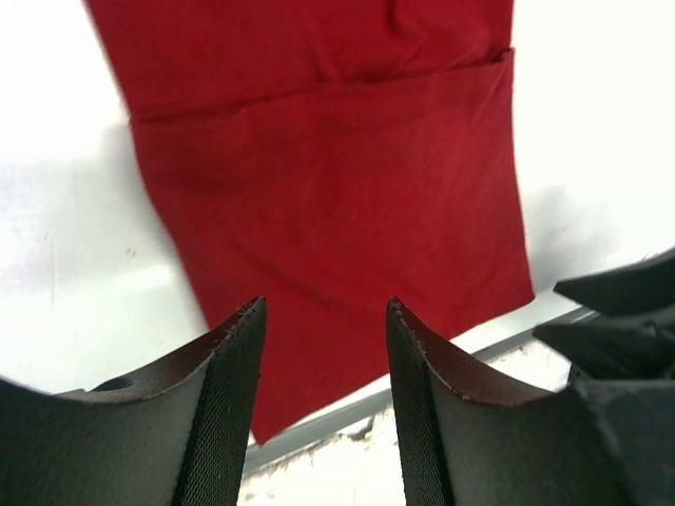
pixel (96, 156) depth beyond pixel (438, 411) (millimetres): 118
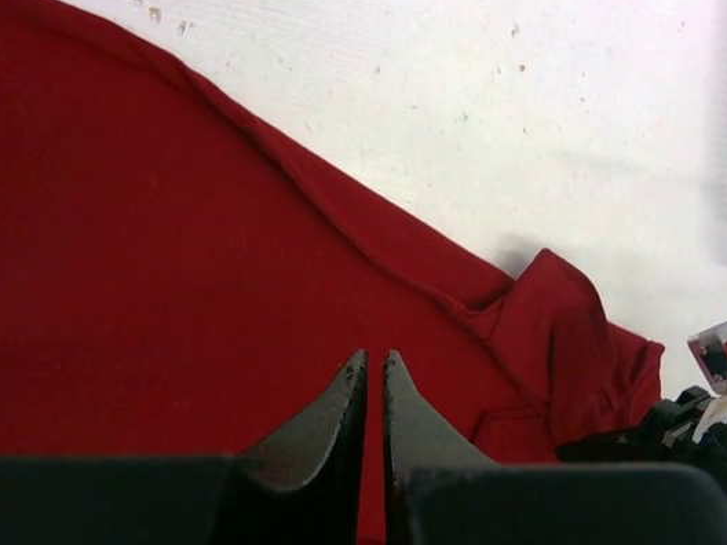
pixel (643, 263) depth beyond pixel (114, 248) (millimetres): 211
